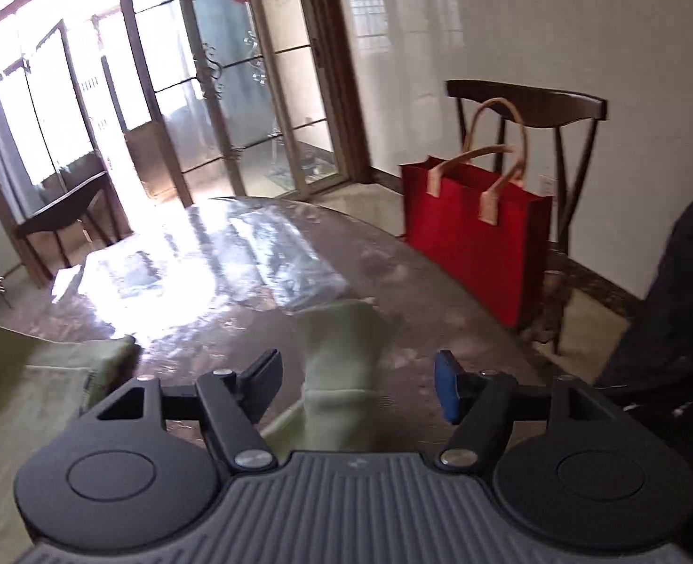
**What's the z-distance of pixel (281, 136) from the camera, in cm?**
Around 225.1 centimeters.

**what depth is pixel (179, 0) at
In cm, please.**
Around 145.2 centimeters.

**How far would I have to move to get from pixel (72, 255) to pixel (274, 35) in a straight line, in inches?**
Around 104.2 inches.

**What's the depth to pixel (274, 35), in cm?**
Around 186.1 centimeters.

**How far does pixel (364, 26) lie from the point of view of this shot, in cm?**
Around 170.5 centimeters.

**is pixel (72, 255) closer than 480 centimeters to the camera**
Yes.

